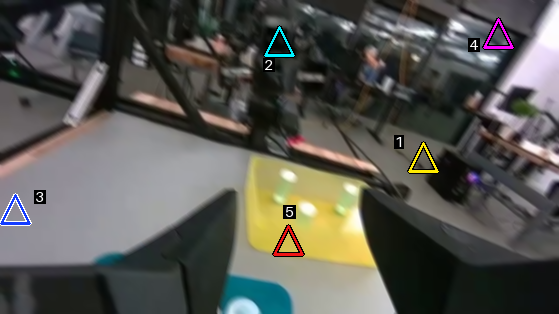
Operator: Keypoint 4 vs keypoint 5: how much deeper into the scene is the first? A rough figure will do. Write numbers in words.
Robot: three thousand seven hundred seventy-five millimetres
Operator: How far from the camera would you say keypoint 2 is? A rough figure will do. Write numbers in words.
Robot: four hundred forty-six millimetres
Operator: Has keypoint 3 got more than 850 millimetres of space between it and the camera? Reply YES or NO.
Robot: NO
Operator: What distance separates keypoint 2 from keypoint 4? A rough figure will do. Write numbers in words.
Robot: five thousand two hundred thirty-one millimetres
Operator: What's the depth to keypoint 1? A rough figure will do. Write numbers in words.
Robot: four thousand two hundred fourteen millimetres
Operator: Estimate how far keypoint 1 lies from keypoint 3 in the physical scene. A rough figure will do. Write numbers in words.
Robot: four thousand five hundred ninety-six millimetres
